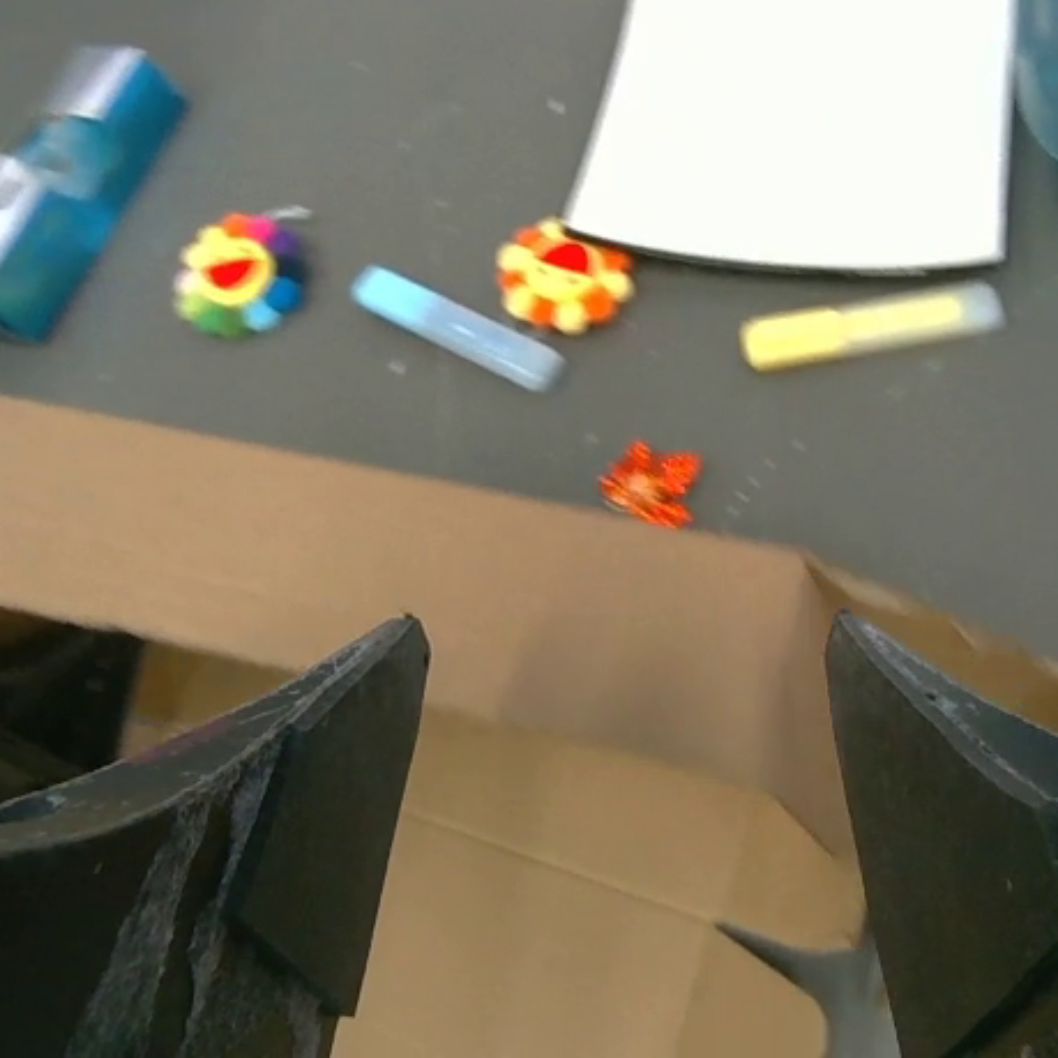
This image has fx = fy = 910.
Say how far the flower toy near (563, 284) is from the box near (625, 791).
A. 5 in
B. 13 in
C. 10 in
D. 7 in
C

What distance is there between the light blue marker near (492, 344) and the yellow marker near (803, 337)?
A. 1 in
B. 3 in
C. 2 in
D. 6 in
D

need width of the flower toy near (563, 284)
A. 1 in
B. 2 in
B

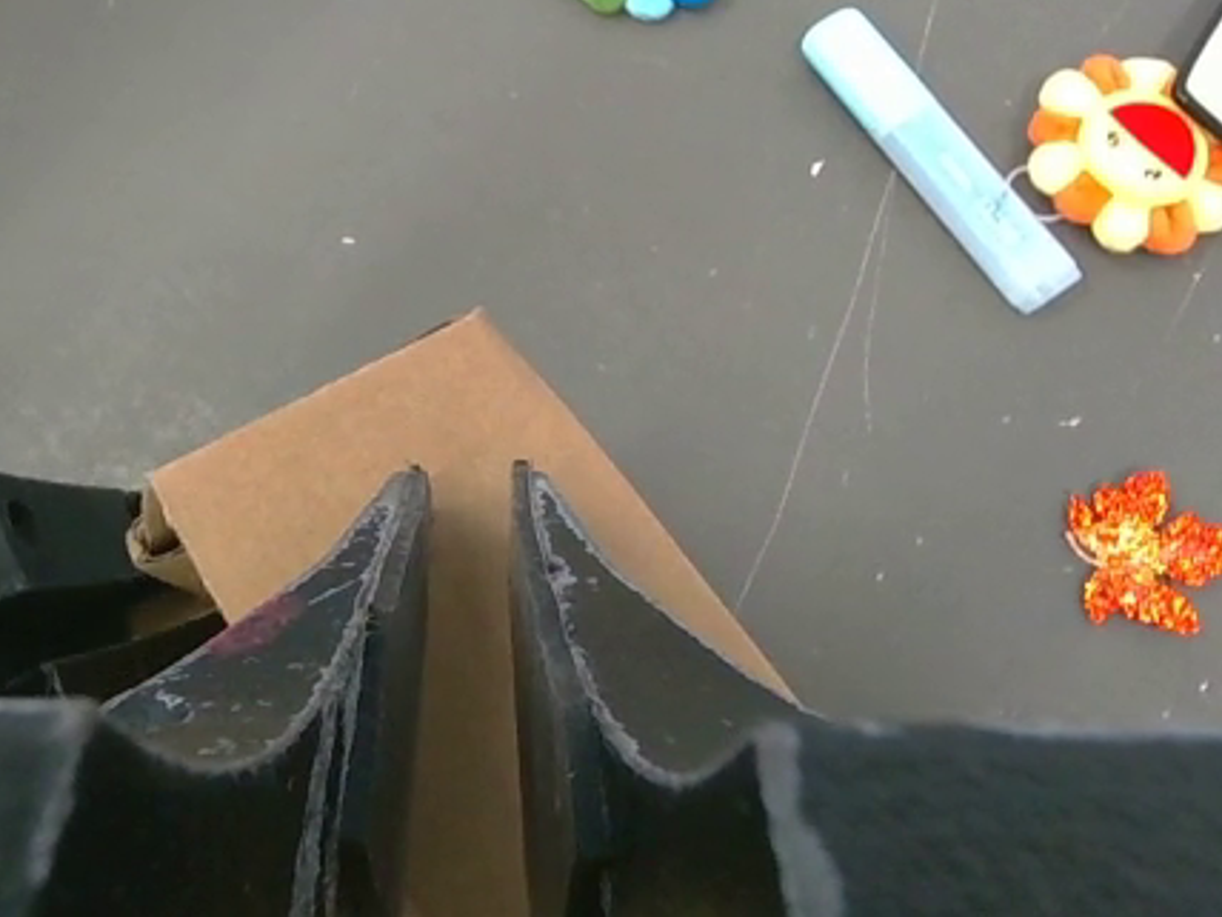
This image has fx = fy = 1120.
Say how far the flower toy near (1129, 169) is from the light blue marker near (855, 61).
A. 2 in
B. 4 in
B

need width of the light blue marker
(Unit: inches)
1 in

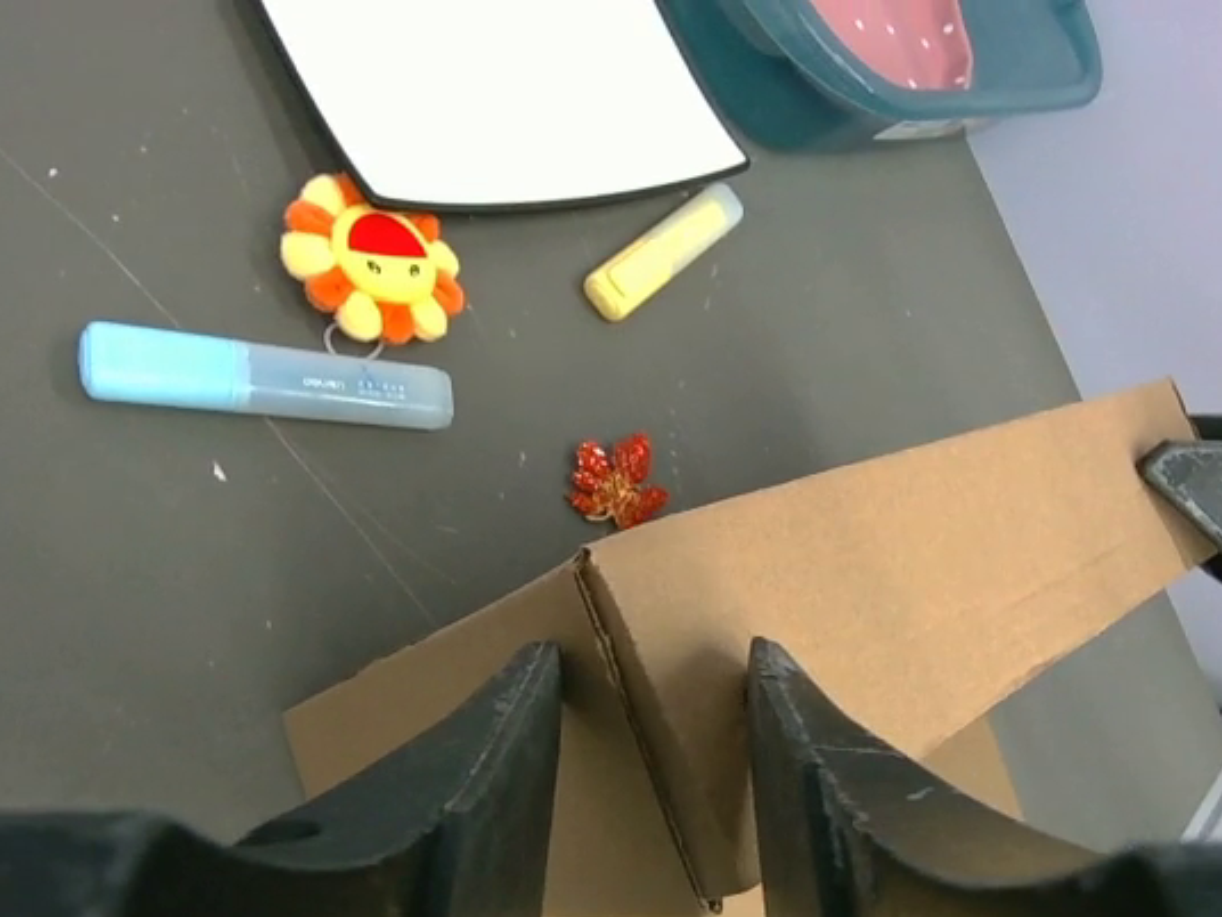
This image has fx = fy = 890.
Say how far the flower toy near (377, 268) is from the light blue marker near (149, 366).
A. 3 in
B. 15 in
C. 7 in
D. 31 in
A

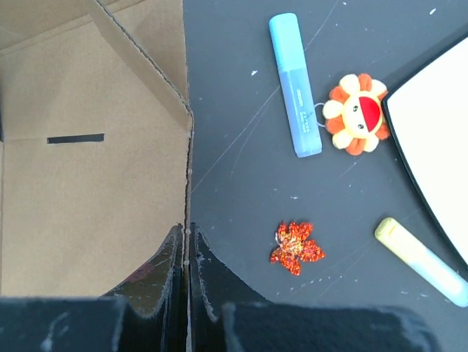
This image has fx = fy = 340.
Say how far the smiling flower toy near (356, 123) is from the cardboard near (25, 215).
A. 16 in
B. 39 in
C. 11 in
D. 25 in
C

